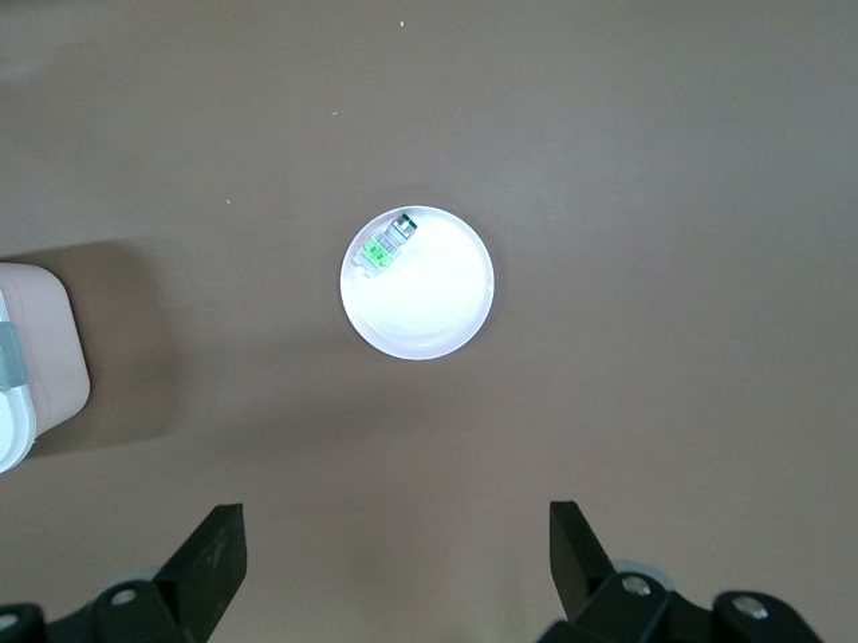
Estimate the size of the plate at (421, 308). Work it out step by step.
True span ≈ 18.5 cm
Edge pixels: (417, 206), (417, 359)
Span in the image = 359 - 206 = 153 px
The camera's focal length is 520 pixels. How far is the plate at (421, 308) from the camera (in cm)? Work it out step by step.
Depth = focal length × true span / span in the image = 520 × 18.5 / 153 = 62.9 cm
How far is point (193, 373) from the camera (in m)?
0.658
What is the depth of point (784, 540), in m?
0.680
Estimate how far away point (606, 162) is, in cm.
61.9
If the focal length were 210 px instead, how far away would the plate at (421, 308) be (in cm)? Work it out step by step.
Depth = focal length × true span / span in the image = 210 × 18.5 / 153 = 25.4 cm
